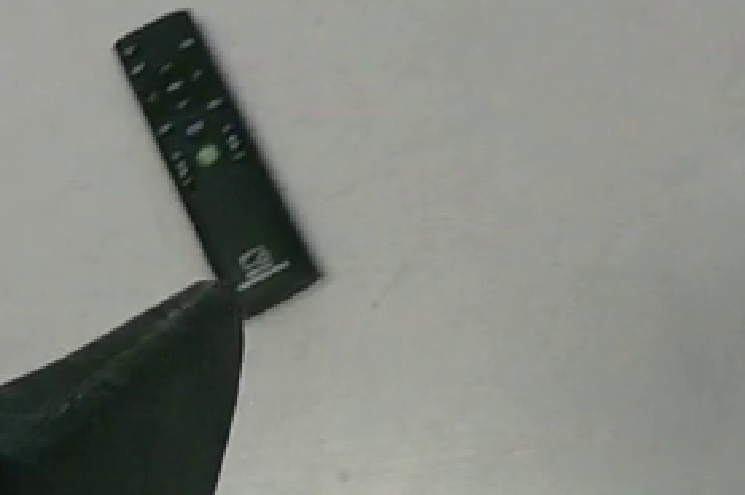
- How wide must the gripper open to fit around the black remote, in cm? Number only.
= 3.6
